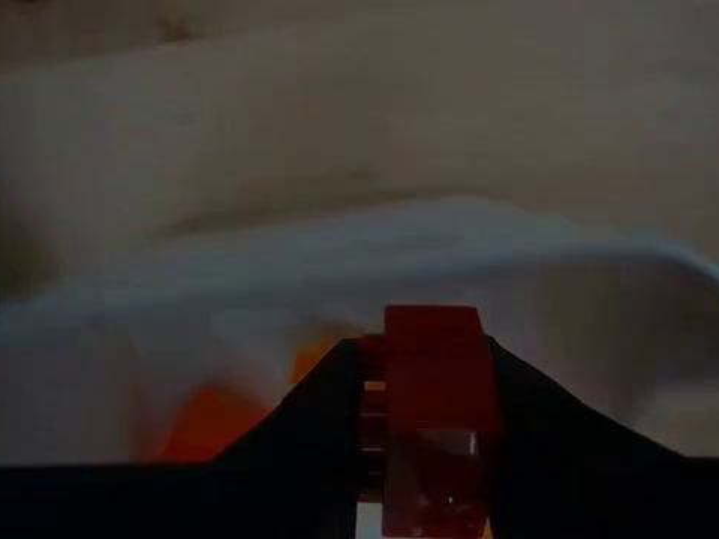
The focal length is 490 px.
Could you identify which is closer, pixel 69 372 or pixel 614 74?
pixel 614 74

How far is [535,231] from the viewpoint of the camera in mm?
151

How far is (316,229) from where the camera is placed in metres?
0.150

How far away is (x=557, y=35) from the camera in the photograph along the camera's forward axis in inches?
5.22

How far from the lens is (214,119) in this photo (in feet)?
0.454

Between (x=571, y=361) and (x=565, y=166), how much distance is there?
6.8cm

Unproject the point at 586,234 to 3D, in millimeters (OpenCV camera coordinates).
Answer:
(72, -11, 152)

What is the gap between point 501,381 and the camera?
0.080 metres

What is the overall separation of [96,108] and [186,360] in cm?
8.2

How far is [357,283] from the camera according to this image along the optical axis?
15.6 centimetres

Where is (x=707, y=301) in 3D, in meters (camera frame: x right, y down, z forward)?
(0.119, 0.011, 0.161)

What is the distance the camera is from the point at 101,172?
5.62 inches

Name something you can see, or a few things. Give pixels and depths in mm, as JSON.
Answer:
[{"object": "tray", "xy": [608, 285], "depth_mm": 158}, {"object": "red block", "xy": [436, 381], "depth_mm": 83}]

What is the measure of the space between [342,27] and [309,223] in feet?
0.182

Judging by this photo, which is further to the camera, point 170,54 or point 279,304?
point 279,304

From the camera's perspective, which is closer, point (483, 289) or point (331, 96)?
point (331, 96)

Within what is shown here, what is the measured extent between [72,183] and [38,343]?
0.186ft

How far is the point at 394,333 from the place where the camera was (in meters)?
0.095
